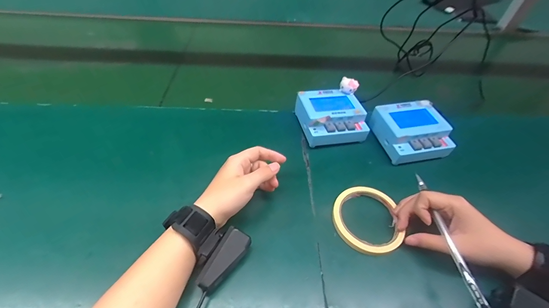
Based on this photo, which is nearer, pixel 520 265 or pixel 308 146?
pixel 520 265

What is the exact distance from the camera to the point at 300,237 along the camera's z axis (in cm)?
34.6

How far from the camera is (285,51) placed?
122.1 cm

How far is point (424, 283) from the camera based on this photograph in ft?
1.055

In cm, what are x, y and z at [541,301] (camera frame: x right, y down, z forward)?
(27.5, 15.2, 27.5)

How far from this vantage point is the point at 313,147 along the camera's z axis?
17.41 inches

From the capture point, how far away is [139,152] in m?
0.627

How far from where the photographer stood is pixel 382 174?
43.0cm

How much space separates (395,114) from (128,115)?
531mm

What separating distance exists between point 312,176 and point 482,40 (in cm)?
72.0

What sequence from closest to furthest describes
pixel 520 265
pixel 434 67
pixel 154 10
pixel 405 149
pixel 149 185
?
pixel 520 265, pixel 405 149, pixel 434 67, pixel 149 185, pixel 154 10

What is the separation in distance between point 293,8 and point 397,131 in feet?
3.407

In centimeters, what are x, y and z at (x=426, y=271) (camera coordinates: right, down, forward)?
(18.5, 14.3, 32.4)

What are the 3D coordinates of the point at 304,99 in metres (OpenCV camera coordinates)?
(0.051, -0.094, 0.458)

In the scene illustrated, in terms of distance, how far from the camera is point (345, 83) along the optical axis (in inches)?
18.19

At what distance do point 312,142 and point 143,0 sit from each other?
122.4 centimetres

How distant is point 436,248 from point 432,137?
0.185 m

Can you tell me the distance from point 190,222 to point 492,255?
0.335 metres

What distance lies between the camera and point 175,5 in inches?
45.28

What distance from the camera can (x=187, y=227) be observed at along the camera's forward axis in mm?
278

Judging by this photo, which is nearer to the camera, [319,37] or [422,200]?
[422,200]

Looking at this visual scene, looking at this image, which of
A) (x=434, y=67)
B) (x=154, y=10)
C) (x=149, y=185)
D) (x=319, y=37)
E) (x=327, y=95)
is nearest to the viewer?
(x=327, y=95)

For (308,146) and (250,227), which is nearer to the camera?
(250,227)
